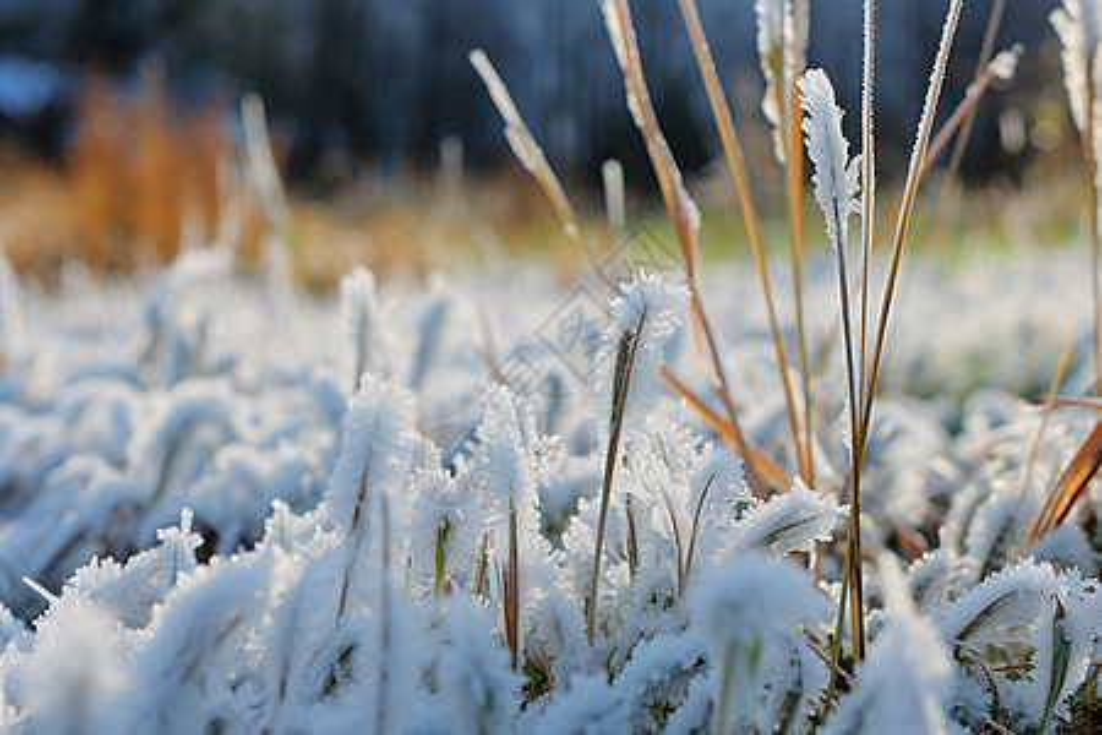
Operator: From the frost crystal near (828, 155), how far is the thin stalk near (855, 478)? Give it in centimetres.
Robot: about 5.9 centimetres
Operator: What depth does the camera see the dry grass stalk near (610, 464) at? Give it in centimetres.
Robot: about 29.4 centimetres
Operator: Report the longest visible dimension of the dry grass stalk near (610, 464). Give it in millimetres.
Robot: about 62 millimetres
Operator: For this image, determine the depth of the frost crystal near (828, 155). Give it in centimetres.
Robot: about 28.4 centimetres
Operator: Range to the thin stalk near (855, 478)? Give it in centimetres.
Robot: about 29.2 centimetres
